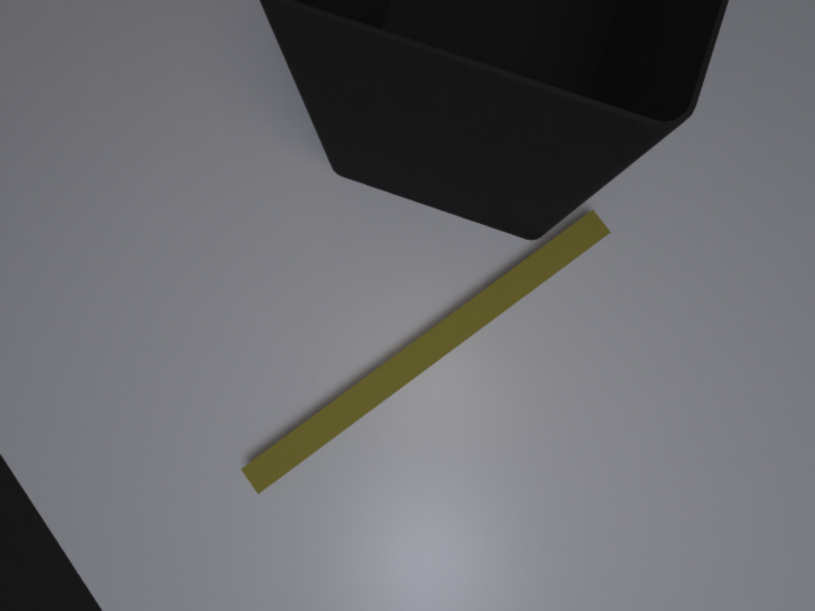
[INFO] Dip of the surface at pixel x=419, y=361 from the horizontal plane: 0 deg
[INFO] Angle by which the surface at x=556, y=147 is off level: 90 deg
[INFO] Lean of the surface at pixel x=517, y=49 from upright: 90 deg
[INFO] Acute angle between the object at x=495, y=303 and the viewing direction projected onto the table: 54 deg
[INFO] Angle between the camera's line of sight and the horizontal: 85 deg
